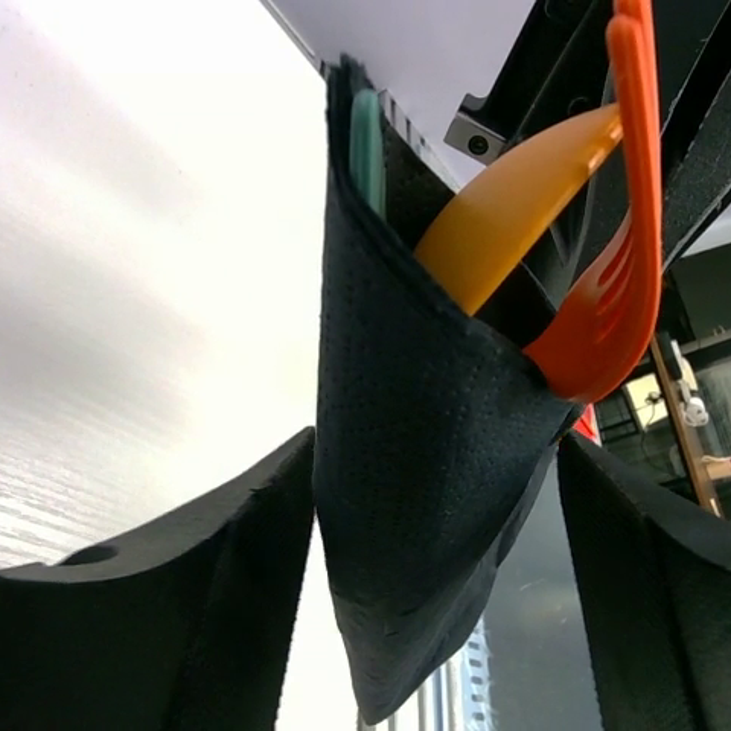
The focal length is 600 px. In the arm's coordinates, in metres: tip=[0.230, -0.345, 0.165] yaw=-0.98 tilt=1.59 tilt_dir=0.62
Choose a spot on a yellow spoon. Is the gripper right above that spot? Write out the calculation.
Yellow spoon: at (498, 217)
Where the gripper would land: (81, 579)
Offset right in the image ≈ -0.069 m, after correcting for the viewing angle (in raw pixels, the point is right of the landing spot)
Offset up in the image ≈ -0.033 m, after correcting for the viewing angle (in raw pixels, the point is above the landing spot)
Image right, in the arm's axes = (cos(yaw), sin(yaw)) = (cos(-0.98), sin(-0.98)) = (0.557, -0.830)
Image up, in the arm's axes = (-sin(yaw), cos(yaw)) = (0.830, 0.557)
Move = offset right × image right + offset up × image up = -0.069 × (0.557, -0.830) + (-0.033) × (0.830, 0.557) = (-0.066, 0.039) m
New position = tip + move = (0.230, -0.345) + (-0.066, 0.039) = (0.164, -0.306) m
Length of the move = √((-0.066)² + 0.039²) = 0.077 m
Lined up (within 0.02 m)? 0.077 ≥ 0.02, so no
